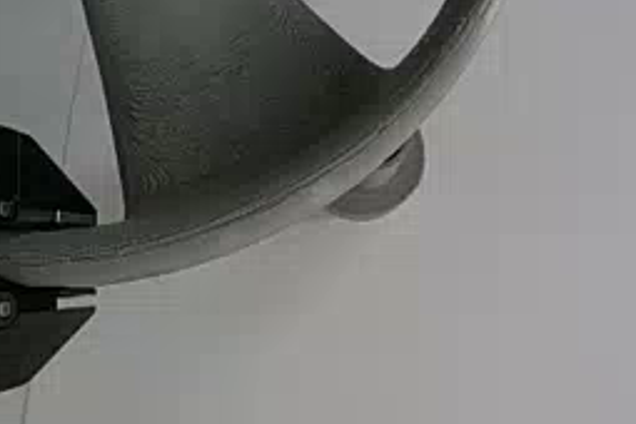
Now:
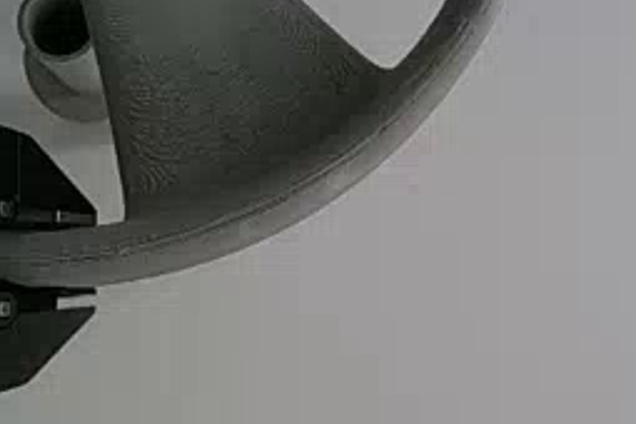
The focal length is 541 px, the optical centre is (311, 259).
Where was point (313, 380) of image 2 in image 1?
out of view
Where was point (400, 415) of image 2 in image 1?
out of view
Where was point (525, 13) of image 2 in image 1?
out of view
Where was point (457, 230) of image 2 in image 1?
out of view
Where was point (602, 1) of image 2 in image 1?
out of view
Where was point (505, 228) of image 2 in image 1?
out of view
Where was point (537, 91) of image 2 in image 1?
out of view
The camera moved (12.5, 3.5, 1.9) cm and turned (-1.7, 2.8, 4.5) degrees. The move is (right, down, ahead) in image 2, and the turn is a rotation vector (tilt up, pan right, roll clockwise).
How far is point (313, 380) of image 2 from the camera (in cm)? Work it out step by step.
Same point in image 1: out of view, so can't triangulate
Depth ~ 35.8 cm
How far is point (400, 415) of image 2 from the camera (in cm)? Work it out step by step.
Same point in image 1: out of view, so can't triangulate
Depth ~ 36.1 cm
